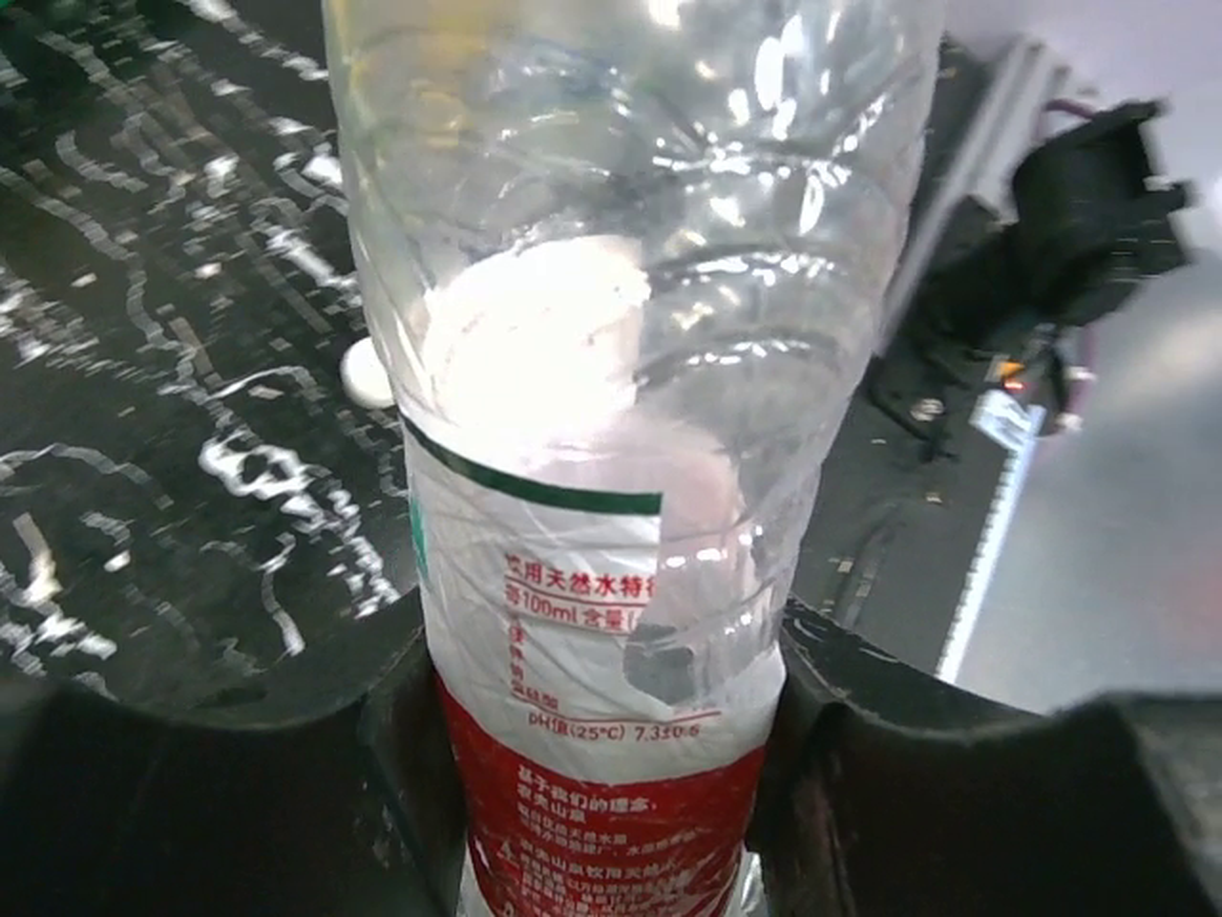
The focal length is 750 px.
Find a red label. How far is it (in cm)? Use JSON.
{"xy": [562, 845], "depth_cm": 8.4}
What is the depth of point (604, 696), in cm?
7.1
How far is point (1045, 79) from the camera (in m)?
0.61
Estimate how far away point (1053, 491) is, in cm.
47.4
